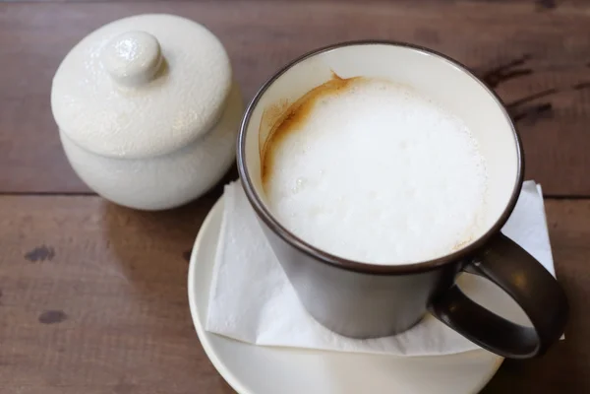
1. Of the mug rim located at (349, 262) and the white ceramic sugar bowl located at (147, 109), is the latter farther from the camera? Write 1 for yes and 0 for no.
1
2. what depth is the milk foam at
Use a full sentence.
The milk foam has a depth from the camera of 31.4 centimeters.
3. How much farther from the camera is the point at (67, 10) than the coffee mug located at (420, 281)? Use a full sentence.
Along the optical axis, the point at (67, 10) is offset behind the coffee mug located at (420, 281) by 16.6 centimeters.
